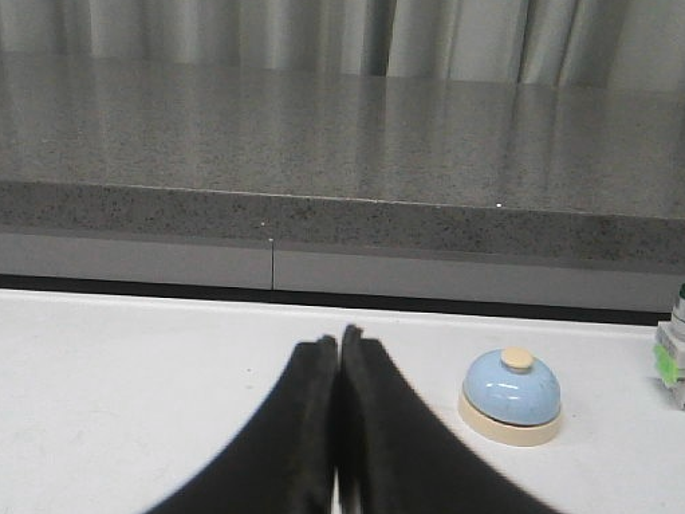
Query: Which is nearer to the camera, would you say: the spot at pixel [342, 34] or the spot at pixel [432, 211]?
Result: I'd say the spot at pixel [432, 211].
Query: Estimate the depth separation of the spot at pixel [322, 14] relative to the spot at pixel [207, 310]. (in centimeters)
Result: I'd say 55.4 cm.
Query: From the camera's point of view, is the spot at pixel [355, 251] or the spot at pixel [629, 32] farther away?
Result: The spot at pixel [629, 32] lies farther out.
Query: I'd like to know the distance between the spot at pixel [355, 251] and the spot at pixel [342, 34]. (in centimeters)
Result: Best guess: 65.6 cm.
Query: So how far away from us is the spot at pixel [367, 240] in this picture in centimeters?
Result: It's about 51.3 cm away.
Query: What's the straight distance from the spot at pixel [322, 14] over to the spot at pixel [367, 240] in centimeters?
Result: 69.2 cm or so.
